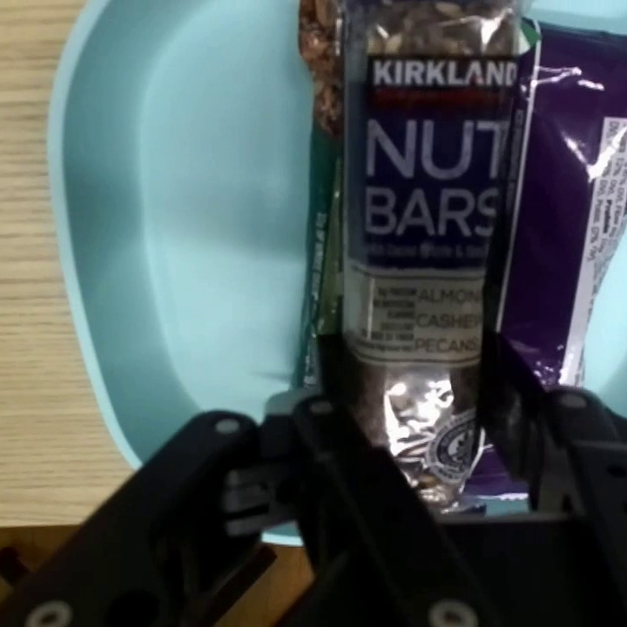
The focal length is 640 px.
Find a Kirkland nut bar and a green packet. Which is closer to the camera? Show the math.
Kirkland nut bar: at (429, 50), depth ≈ 12.5 cm
Green packet: at (320, 319), depth ≈ 17.6 cm
Comparison: 12.5 < 17.6
Closer: Kirkland nut bar
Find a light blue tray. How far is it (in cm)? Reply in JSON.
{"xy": [181, 92], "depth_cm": 16.9}
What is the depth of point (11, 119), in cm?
17.3
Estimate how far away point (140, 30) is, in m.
0.154
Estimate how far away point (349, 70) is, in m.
0.132
